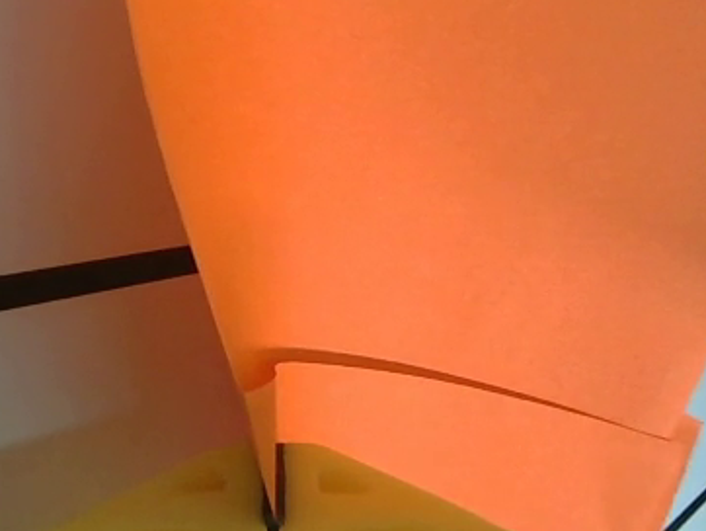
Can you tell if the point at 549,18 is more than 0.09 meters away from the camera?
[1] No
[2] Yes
[2]
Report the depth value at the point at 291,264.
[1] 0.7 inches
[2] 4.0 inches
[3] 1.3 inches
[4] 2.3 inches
[2]
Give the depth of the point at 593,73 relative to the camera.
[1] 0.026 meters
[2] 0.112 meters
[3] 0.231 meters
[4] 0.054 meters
[2]
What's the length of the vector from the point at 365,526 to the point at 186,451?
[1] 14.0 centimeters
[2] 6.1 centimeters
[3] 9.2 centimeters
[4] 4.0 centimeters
[4]
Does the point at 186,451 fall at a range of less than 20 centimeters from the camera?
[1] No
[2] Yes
[2]
